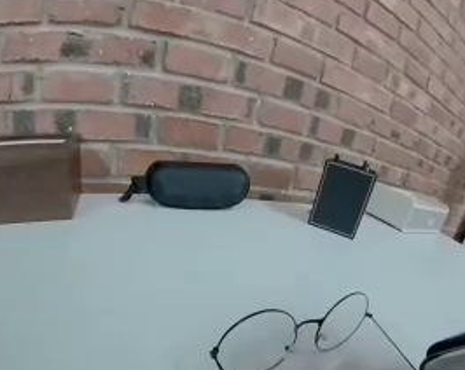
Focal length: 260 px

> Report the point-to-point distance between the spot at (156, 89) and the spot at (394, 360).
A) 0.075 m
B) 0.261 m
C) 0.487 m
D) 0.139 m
C
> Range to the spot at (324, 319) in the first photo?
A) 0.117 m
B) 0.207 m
B
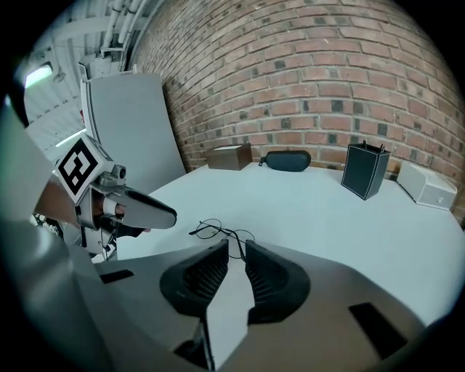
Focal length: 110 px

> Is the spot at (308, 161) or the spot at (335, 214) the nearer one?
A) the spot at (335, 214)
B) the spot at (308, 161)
A
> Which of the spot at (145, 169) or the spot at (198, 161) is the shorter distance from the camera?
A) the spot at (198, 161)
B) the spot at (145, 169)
B
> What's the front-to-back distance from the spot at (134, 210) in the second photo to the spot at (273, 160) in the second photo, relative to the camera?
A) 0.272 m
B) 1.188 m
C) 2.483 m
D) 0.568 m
A
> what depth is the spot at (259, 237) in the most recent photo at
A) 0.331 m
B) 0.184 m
B
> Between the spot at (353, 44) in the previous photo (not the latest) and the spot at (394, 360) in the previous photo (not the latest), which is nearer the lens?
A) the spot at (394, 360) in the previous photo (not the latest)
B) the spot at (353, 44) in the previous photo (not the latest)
A
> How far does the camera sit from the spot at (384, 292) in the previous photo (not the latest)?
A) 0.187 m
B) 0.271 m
B
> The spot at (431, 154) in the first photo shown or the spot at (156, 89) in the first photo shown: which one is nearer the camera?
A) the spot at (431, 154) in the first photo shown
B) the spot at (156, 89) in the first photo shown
B
